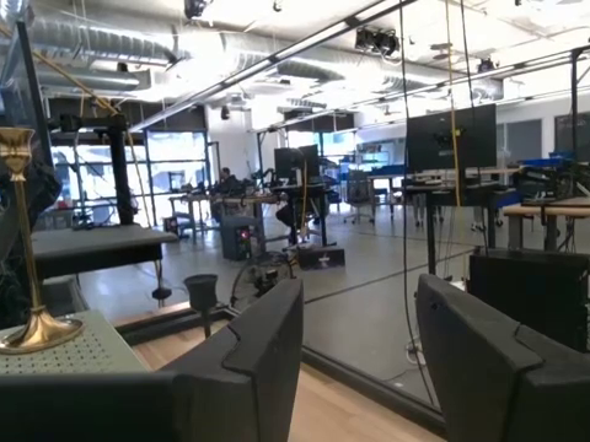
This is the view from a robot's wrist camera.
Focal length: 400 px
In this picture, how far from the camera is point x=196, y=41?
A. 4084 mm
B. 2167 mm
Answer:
A
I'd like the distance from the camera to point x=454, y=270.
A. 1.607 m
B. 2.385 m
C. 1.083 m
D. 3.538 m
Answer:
D
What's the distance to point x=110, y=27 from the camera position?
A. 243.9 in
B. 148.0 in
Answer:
B
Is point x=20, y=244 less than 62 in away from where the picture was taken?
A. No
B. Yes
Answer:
B
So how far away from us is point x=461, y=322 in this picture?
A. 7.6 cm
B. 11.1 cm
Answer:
A
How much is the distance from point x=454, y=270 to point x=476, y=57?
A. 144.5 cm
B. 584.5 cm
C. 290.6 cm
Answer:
C
